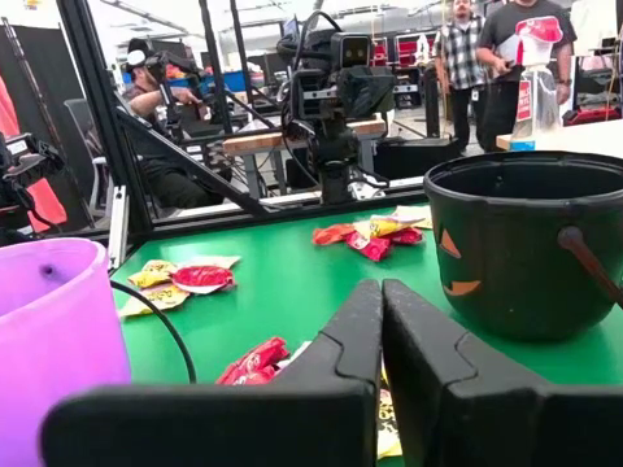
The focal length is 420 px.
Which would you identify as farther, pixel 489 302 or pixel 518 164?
pixel 518 164

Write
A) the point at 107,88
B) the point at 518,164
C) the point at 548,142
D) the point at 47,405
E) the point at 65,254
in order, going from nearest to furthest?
the point at 47,405
the point at 65,254
the point at 518,164
the point at 548,142
the point at 107,88

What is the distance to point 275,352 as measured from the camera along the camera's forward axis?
1.259 feet

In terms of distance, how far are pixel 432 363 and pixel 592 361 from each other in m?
0.332

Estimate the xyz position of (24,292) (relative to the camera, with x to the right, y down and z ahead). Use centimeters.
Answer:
(-25.3, 5.2, 38.8)

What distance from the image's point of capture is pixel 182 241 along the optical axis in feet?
2.446

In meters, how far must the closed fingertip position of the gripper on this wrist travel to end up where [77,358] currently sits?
0.256

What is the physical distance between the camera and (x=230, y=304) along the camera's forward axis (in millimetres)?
505

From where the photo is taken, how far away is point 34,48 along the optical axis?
2.284 meters

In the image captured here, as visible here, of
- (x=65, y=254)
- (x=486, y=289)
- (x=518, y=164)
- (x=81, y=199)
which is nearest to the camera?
(x=486, y=289)

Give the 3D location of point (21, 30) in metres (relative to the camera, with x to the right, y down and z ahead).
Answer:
(-1.440, -1.013, 2.187)

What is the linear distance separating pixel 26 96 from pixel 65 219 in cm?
152.3

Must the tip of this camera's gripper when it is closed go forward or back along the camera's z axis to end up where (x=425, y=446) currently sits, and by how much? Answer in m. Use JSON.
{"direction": "back", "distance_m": 0.037}

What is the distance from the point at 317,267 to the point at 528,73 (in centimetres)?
37.9

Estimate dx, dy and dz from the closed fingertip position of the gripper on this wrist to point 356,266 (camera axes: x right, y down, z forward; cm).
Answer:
(4.1, 2.4, 43.8)

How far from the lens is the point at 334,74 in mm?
603

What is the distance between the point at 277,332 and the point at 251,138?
172.6cm

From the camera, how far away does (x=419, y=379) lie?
7.2 centimetres

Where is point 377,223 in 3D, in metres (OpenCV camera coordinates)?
(0.091, -0.014, 0.581)

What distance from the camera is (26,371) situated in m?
0.261

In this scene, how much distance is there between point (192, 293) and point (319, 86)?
12.55 inches

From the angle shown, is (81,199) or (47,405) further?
(81,199)

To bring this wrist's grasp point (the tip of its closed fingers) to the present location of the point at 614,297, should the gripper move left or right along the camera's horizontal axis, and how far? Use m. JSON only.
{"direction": "right", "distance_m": 0.205}

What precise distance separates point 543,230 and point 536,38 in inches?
13.64

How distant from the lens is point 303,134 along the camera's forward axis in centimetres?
70.4

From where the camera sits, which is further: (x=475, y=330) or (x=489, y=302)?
(x=475, y=330)

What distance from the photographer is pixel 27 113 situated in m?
2.254
